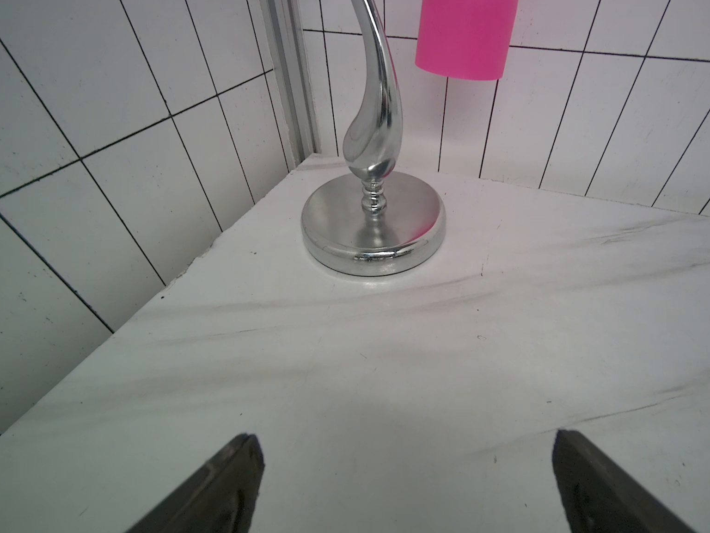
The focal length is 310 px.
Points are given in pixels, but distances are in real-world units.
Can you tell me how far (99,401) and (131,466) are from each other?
5.4 cm

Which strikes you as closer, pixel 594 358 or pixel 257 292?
pixel 594 358

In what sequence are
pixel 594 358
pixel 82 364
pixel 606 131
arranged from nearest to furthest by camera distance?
pixel 594 358
pixel 82 364
pixel 606 131

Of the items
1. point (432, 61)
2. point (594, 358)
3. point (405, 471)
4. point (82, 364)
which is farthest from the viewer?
point (432, 61)

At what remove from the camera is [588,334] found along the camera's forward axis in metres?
0.21

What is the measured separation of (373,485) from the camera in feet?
0.55

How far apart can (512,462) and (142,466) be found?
206mm

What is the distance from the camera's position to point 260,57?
1.284 ft

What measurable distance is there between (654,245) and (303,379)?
342 mm

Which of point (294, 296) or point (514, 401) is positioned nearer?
point (514, 401)

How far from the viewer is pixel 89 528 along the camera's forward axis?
0.17 metres

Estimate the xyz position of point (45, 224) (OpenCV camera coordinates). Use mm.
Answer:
(-212, -28, 248)

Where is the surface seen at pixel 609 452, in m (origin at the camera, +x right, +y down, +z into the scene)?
(0.146, 0.100, 0.160)

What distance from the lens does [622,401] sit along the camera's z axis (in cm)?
17.8

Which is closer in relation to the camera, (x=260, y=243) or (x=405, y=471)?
(x=405, y=471)

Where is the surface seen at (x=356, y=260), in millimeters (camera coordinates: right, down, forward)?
(4, -5, 273)

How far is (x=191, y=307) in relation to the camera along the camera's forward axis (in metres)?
0.27

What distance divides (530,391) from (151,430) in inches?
9.26

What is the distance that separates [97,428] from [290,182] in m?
0.28

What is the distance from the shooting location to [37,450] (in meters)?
0.20

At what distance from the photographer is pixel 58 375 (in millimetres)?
265

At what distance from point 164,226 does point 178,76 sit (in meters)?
0.13

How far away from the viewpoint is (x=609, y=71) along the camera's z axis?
0.28m
